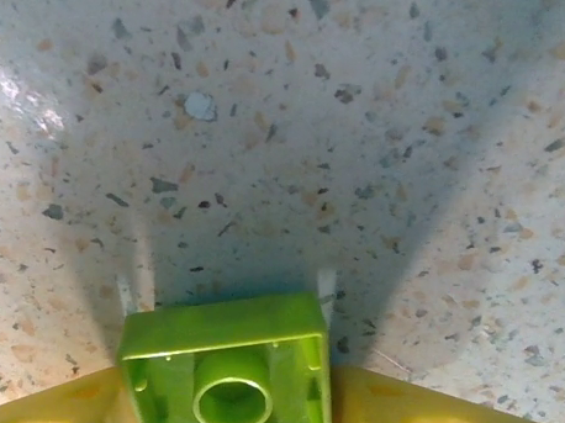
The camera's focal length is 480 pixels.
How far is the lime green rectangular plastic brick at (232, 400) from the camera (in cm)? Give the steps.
Actual span ≈ 3.2 cm
Endpoints: (134, 405), (329, 397)
Span in the image = sqrt((329 - 134)^2 + (405 - 397)^2) = 195 px
Depth = focal length * actual span / span in the image = 480 * 3.2 / 195 = 7.9 cm
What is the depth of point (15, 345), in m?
0.088
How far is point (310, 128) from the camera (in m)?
0.071
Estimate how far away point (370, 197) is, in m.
0.076
